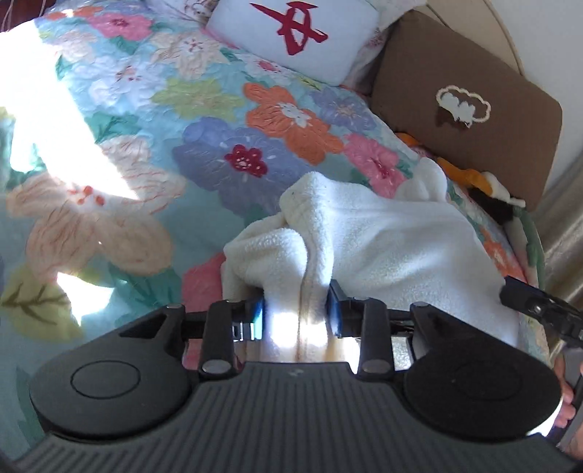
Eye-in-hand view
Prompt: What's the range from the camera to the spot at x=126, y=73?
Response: About 264 mm.

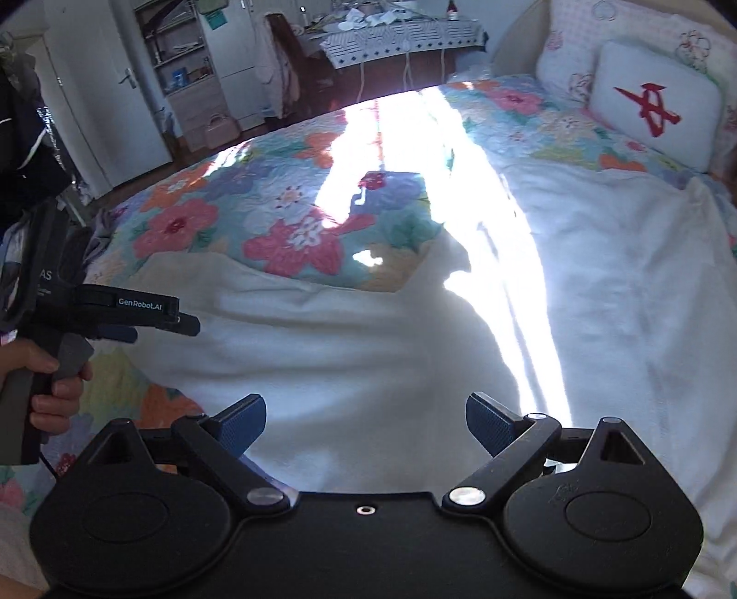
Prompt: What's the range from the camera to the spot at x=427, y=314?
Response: About 332 mm.

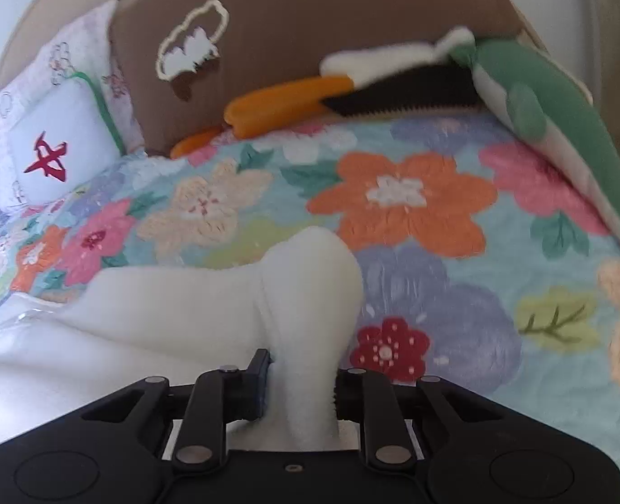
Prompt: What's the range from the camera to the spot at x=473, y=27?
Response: About 341 mm.

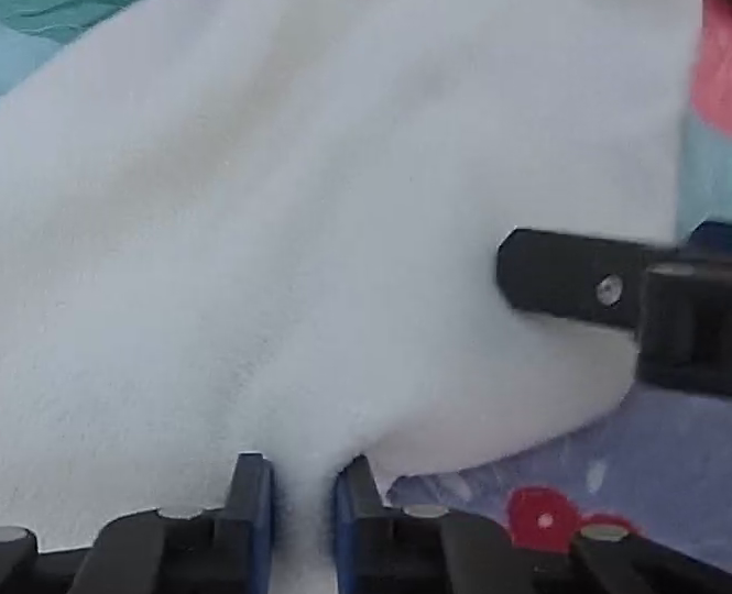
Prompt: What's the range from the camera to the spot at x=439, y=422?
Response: About 166 mm.

